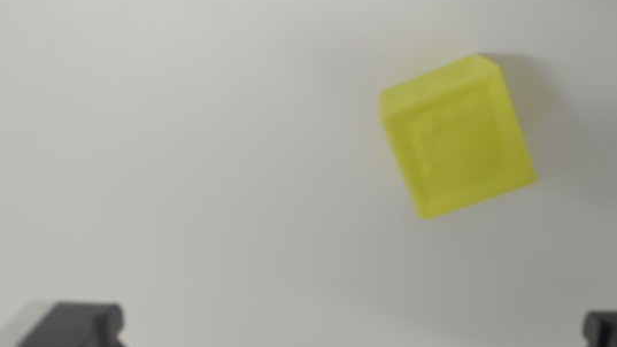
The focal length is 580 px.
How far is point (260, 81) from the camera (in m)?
0.300
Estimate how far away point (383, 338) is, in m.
0.342
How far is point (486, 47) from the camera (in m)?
0.292
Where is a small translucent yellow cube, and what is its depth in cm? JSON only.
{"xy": [449, 122], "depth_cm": 25.4}
